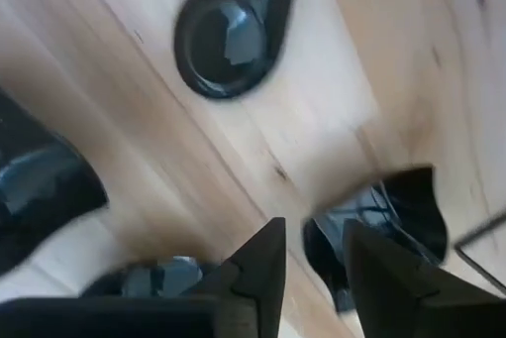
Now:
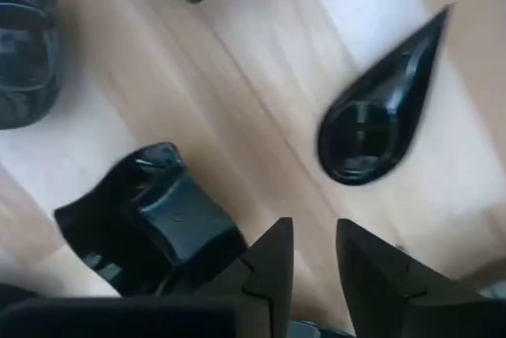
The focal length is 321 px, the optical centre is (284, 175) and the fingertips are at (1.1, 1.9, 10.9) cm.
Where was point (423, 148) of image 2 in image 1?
[293, 57]
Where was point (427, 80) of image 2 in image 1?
out of view
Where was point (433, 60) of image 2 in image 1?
out of view
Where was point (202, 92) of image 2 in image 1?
out of view
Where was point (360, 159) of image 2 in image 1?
[229, 68]
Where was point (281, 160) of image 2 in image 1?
[135, 73]
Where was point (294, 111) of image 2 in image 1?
[145, 10]
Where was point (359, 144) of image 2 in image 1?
[226, 49]
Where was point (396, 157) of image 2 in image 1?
[267, 64]
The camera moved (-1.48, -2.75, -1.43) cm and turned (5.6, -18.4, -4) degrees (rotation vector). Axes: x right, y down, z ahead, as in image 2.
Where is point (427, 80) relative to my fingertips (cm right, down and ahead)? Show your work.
Match in image 1: out of view, so can't triangulate
Depth by eye ≈ 15.6 cm
Right of the camera = (x - centre x) × depth / focal length = (427 - 284) × 15.6 / 321 = 6.9 cm
Down from the camera = (y - centre y) × depth / focal length = (80 - 175) × 15.6 / 321 = -4.6 cm
From the fingertips = (right, down, depth) - fingertips = (6.9, -4.6, 15.6) - (1.1, 1.9, 10.9) = (5.8, -6.5, 4.7) cm
Between the fingers? no
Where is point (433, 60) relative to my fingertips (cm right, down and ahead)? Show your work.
Match in image 1: out of view, so can't triangulate
Depth by eye ≈ 15.2 cm
Right of the camera = (x - centre x) × depth / focal length = (433 - 284) × 15.2 / 321 = 7.1 cm
Down from the camera = (y - centre y) × depth / focal length = (60 - 175) × 15.2 / 321 = -5.4 cm
From the fingertips = (right, down, depth) - fingertips = (7.1, -5.4, 15.2) - (1.1, 1.9, 10.9) = (6.0, -7.3, 4.3) cm
Between the fingers? no
